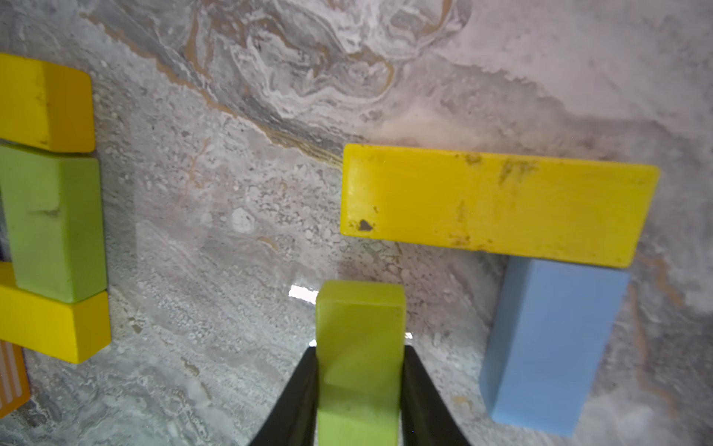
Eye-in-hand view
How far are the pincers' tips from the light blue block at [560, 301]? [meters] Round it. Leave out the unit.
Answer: 0.07
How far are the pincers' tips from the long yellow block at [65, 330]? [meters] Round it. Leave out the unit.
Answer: 0.14
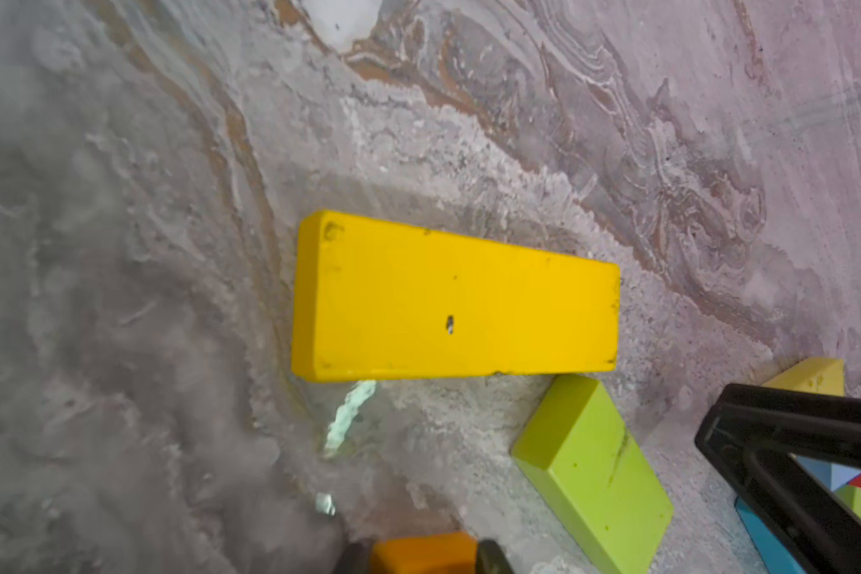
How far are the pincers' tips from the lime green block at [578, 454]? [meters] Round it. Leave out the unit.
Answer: 0.05
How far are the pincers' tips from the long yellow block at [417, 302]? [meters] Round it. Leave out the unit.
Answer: 0.05
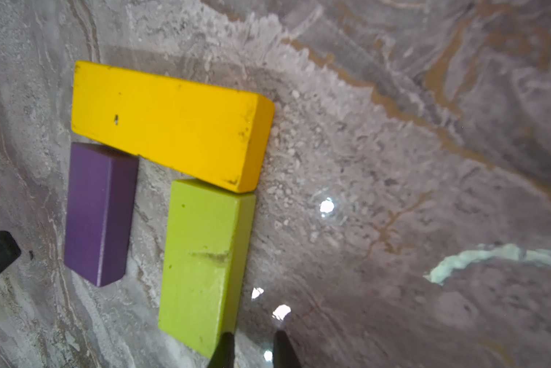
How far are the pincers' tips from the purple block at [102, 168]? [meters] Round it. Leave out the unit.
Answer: 0.09
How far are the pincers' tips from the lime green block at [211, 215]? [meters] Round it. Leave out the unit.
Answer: 0.05
